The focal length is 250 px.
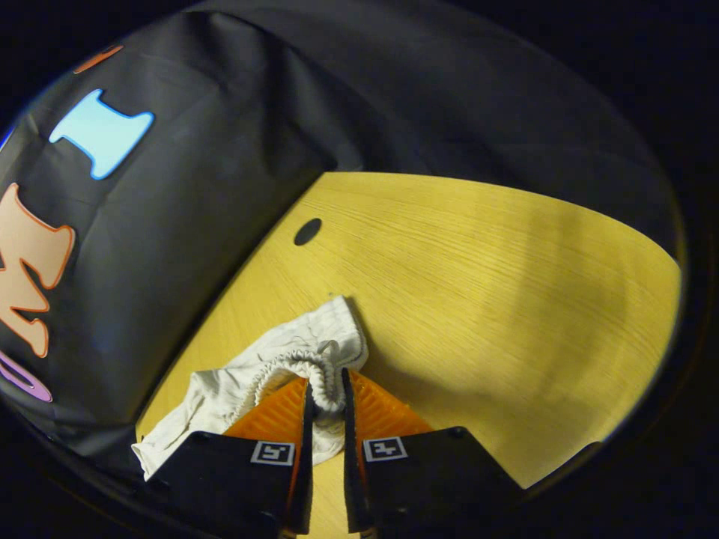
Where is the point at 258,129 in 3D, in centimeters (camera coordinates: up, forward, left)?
(28.5, 32.9, 16.6)

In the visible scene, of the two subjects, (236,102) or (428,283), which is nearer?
(428,283)

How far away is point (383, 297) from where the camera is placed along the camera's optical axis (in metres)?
0.20

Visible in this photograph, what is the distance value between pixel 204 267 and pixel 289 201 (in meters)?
0.21

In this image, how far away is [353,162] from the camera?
483mm

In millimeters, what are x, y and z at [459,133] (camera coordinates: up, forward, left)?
(318, 393, -221)

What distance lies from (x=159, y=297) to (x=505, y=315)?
48.3 centimetres

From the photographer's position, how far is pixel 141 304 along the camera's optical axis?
0.29 meters

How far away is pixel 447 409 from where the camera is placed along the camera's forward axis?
0.12 meters

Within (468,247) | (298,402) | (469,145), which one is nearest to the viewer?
(298,402)

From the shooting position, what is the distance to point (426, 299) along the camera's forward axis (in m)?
0.18

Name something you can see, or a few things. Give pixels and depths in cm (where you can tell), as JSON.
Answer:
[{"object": "elastic waistband", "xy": [301, 358]}, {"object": "tabletop", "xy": [480, 299], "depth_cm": 15.8}]

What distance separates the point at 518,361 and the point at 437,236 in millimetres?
141

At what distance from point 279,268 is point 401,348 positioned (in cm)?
22.6

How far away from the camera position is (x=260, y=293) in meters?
0.32

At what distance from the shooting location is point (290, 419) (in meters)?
0.08

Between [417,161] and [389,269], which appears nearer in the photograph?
[389,269]

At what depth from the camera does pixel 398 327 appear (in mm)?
180
